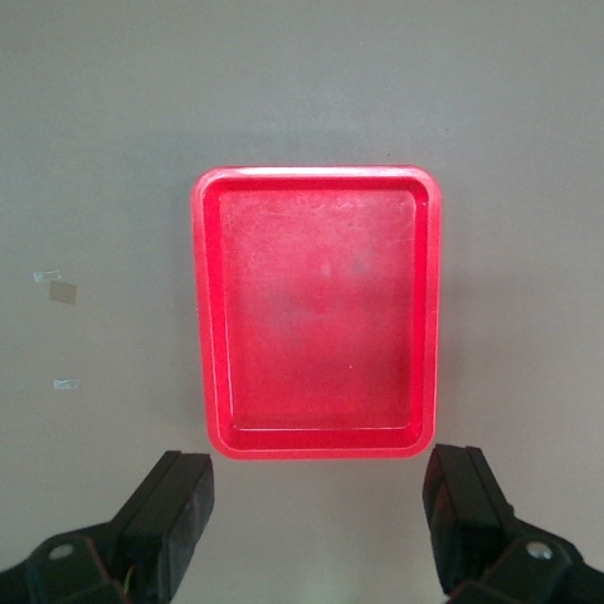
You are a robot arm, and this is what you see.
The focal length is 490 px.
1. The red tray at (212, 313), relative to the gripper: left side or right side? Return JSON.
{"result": "left"}
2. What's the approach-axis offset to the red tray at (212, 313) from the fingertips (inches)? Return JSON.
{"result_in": 15.1}
